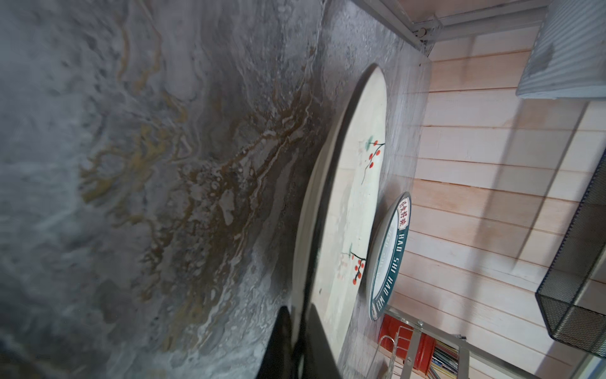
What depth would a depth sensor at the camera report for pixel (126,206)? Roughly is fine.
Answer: 70 millimeters.
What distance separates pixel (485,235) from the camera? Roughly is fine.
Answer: 490 millimeters.
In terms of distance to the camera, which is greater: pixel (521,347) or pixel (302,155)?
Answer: Pixel (521,347).
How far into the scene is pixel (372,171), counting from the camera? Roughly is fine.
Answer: 194 millimeters.
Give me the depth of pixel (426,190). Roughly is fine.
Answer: 530 millimeters.
